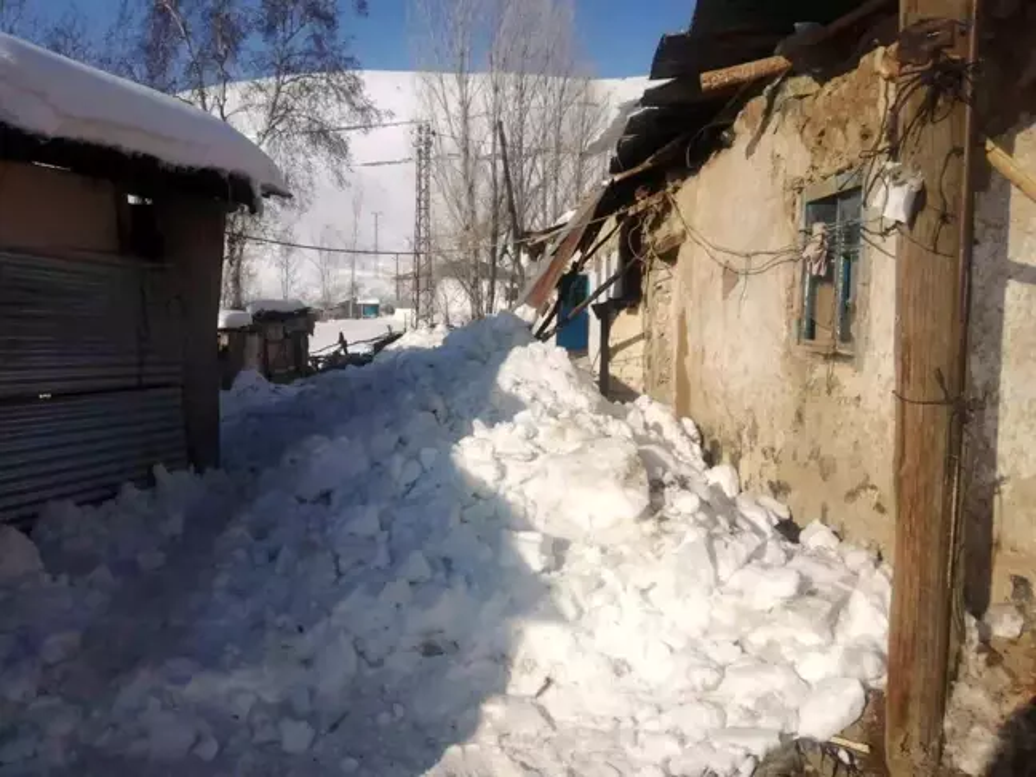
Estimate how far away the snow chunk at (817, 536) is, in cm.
434.8
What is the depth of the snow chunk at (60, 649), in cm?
340.9
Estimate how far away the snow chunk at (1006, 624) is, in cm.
321.3
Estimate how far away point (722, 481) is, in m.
5.48
